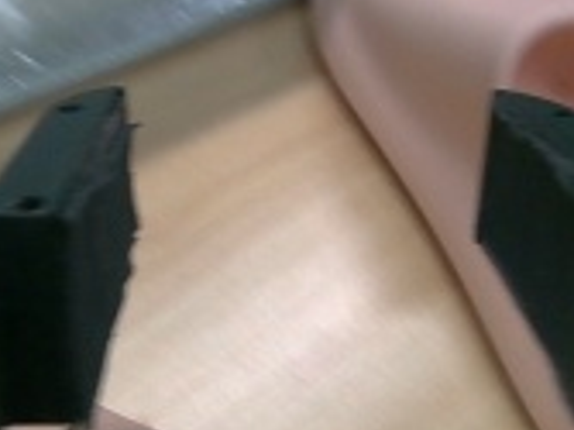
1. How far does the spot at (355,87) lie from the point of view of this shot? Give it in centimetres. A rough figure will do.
approx. 29 cm
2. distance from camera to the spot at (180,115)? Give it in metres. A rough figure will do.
approx. 0.29 m
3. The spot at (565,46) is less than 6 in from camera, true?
no
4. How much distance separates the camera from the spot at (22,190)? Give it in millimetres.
approx. 76 mm
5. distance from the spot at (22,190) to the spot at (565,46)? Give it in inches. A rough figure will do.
approx. 9 in
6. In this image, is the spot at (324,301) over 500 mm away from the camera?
no
